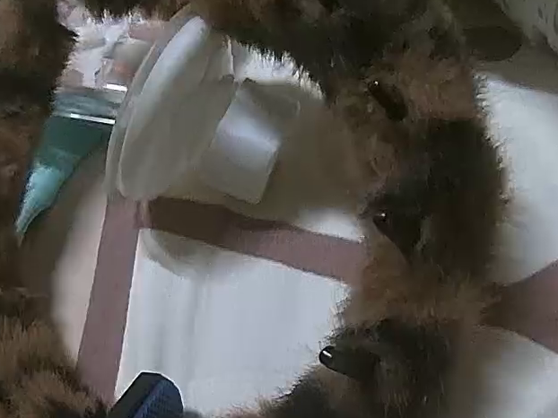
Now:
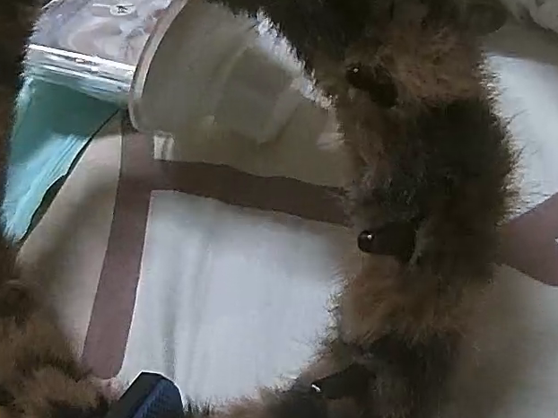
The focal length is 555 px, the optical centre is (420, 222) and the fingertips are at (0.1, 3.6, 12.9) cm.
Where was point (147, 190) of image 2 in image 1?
[135, 228]
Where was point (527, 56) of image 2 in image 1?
[542, 88]
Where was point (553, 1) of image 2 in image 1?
out of view
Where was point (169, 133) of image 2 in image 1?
[155, 168]
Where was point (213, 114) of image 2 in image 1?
[204, 152]
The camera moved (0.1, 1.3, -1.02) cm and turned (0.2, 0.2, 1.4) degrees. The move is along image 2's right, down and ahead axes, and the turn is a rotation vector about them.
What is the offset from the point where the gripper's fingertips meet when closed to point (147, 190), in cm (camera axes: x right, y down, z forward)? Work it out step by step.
Match in image 1: (135, 228)
Lens distortion: too large to triangulate
Estimated depth ~ 14.3 cm
Right of the camera ~ -7.7 cm
Down from the camera ~ -0.9 cm
Offset = (right, down, depth) - fingertips = (-7.7, -0.9, 14.3) - (0.1, 3.6, 12.9) = (-7.8, -4.5, 1.4) cm
Would the fingertips close on that exact spot? no
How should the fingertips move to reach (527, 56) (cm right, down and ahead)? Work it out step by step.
Match in image 1: (542, 88)
Lens distortion: too large to triangulate
Estimated depth ~ 17.3 cm
Right of the camera ~ 3.5 cm
Down from the camera ~ -5.4 cm
Offset = (right, down, depth) - fingertips = (3.5, -5.4, 17.3) - (0.1, 3.6, 12.9) = (3.4, -9.0, 4.4) cm
Would the fingertips close on that exact spot? no
